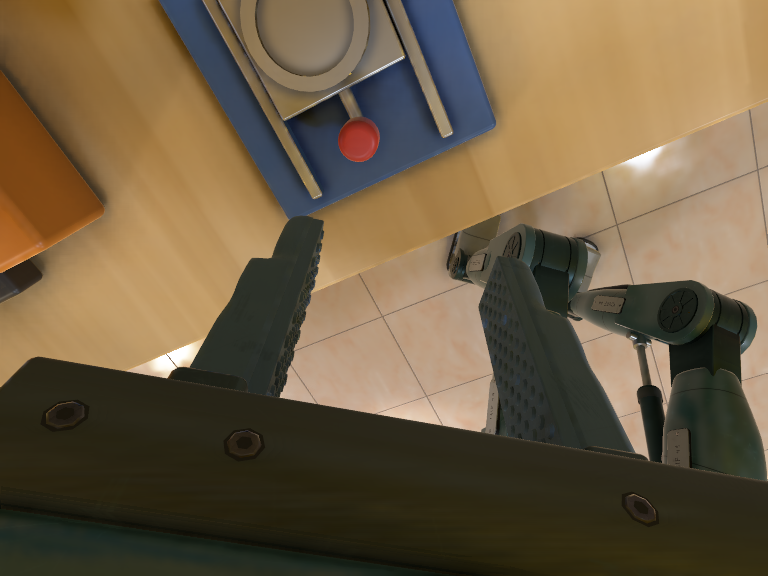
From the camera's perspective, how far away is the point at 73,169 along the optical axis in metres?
0.327

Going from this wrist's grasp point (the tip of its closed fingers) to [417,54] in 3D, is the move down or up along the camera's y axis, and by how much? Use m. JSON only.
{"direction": "up", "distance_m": 0.123}

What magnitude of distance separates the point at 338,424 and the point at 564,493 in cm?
3.0

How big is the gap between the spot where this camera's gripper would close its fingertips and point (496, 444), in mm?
91

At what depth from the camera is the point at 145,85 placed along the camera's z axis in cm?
31.0

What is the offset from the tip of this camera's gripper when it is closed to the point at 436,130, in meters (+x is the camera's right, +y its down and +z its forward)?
(0.026, -0.090, 0.147)

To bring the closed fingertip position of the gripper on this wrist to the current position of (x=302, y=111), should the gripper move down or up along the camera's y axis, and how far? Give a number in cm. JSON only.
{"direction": "up", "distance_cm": 9.6}

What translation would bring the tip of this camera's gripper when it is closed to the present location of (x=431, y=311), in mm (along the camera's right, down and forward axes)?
(120, 70, 1147)

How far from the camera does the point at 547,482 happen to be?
6.3 centimetres

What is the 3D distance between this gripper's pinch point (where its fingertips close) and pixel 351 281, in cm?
111.9

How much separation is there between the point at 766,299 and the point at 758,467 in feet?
2.739

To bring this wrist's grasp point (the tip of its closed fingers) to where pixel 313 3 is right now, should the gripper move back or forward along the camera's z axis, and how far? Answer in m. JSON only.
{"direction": "forward", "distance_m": 0.096}

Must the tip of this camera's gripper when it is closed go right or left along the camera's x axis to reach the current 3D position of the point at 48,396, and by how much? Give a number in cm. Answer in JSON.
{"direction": "left", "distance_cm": 4.7}

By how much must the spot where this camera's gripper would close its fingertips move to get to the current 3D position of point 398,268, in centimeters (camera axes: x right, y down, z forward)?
(3.1, -4.3, 109.2)

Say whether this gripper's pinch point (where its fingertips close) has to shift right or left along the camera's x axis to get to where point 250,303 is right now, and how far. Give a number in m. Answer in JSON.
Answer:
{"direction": "left", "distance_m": 0.035}

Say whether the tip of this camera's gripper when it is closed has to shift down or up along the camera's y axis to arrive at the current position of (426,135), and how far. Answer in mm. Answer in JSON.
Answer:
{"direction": "up", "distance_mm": 87}

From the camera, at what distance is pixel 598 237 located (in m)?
1.183

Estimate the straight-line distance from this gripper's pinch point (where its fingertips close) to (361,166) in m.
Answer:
0.175

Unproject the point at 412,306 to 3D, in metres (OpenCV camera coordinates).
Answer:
(0.076, 0.049, 1.294)

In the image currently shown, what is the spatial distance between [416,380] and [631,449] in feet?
4.398
